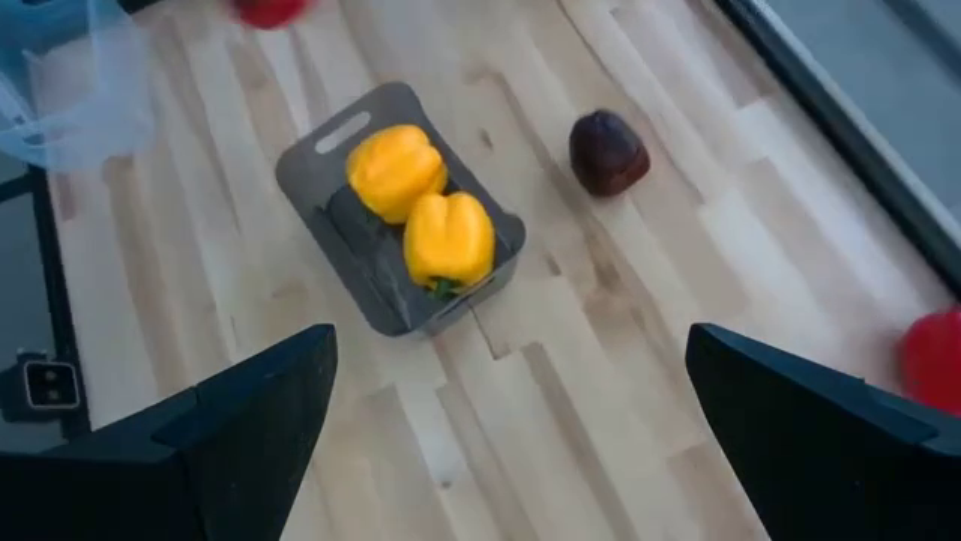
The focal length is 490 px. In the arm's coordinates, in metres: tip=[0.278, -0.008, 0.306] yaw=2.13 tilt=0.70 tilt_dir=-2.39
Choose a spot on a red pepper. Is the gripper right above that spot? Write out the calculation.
Red pepper: at (928, 352)
Where the gripper would land: (551, 412)
Offset right in the image ≈ 0.277 m
Offset up in the image ≈ 0.040 m
Image right, in the arm's axes = (cos(yaw), sin(yaw)) = (cos(2.13), sin(2.13)) = (-0.531, 0.848)
Image up, in the arm's axes = (-sin(yaw), cos(yaw)) = (-0.848, -0.531)
Move = offset right × image right + offset up × image up = 0.277 × (-0.531, 0.848) + 0.040 × (-0.848, -0.531) = (-0.181, 0.214) m
Goal = tip + move = (0.278, -0.008) + (-0.181, 0.214) = (0.097, 0.206) m
Length of the move = √((-0.181)² + 0.214²) = 0.280 m
Lined up (within 0.02 m)? 0.280 ≥ 0.02, so no
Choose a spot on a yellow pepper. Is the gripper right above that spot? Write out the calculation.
Yellow pepper: at (395, 164)
Where the gripper would land: (551, 412)
Offset right in the image ≈ -0.118 m
Offset up in the image ≈ 0.196 m
Image right, in the arm's axes = (cos(yaw), sin(yaw)) = (cos(2.13), sin(2.13)) = (-0.531, 0.848)
Image up, in the arm's axes = (-sin(yaw), cos(yaw)) = (-0.848, -0.531)
Move = offset right × image right + offset up × image up = -0.118 × (-0.531, 0.848) + 0.196 × (-0.848, -0.531) = (-0.104, -0.204) m
Goal = tip + move = (0.278, -0.008) + (-0.104, -0.204) = (0.174, -0.212) m
Length of the move = √((-0.104)² + (-0.204)²) = 0.229 m
Lined up (within 0.02 m)? 0.229 ≥ 0.02, so no
